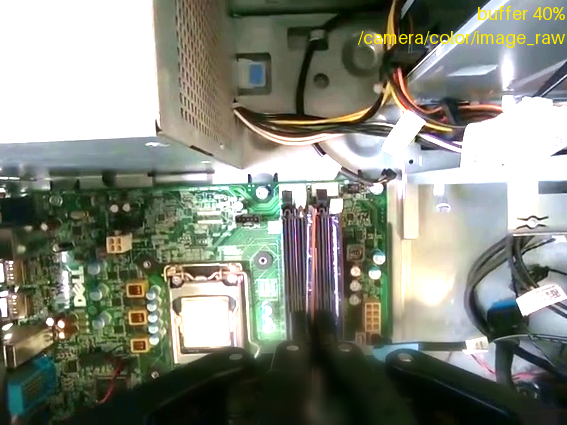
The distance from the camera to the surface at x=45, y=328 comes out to 0.228 metres.
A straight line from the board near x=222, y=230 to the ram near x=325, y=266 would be 0.069 metres long.
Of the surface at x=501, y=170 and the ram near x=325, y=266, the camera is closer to the surface at x=501, y=170.
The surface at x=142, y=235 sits 0.224 metres from the camera.
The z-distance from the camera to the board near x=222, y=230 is 0.224 metres.
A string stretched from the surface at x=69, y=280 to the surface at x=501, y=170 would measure 0.247 metres.
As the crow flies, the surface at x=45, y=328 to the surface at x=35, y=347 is 0.013 metres.
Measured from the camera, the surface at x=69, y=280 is 0.226 metres away.
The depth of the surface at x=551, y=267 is 0.240 metres.
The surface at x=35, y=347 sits 0.225 metres from the camera.
